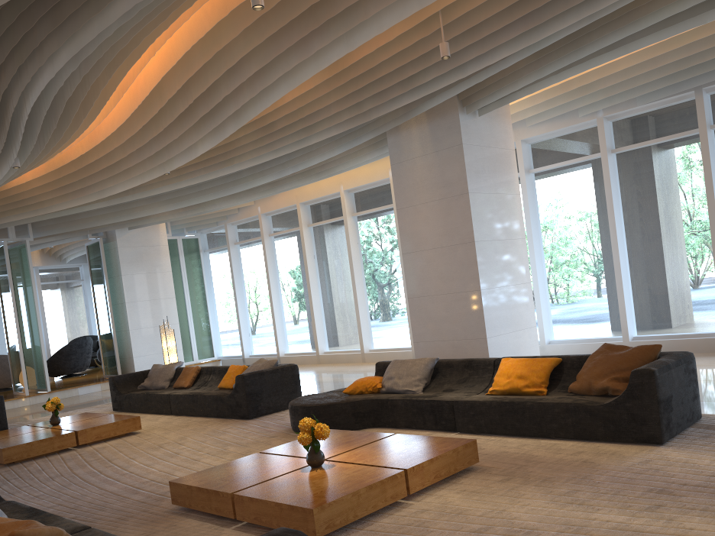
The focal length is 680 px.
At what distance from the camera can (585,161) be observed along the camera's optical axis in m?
10.3

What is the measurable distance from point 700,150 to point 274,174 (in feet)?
21.5

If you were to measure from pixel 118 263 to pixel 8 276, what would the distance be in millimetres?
2245

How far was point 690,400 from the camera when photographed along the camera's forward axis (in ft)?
17.1

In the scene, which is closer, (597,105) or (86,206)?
(597,105)

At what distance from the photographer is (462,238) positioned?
28.8ft

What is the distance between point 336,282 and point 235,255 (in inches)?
138

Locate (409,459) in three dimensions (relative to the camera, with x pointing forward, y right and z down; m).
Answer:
(4.57, 0.36, 1.31)

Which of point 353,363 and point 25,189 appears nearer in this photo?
point 25,189

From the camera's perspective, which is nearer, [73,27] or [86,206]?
[73,27]

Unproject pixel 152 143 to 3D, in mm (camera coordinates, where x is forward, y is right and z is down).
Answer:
(9515, -2802, -1690)

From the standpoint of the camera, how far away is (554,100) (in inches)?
393

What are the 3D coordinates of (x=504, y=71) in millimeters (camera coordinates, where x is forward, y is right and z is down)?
(7886, 1692, -2254)

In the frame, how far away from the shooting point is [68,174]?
11144mm

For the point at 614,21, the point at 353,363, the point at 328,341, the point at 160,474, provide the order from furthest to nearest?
the point at 328,341 > the point at 353,363 > the point at 614,21 > the point at 160,474

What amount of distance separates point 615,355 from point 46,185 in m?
9.66

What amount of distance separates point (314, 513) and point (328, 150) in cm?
725

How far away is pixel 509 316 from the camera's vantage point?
29.6 ft

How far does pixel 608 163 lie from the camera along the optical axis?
9.84m

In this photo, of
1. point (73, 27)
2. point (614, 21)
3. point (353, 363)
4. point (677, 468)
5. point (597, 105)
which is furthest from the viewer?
point (353, 363)

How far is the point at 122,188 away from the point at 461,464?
8.15 metres

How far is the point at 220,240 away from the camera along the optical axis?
1729 cm

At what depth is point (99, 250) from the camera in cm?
1562
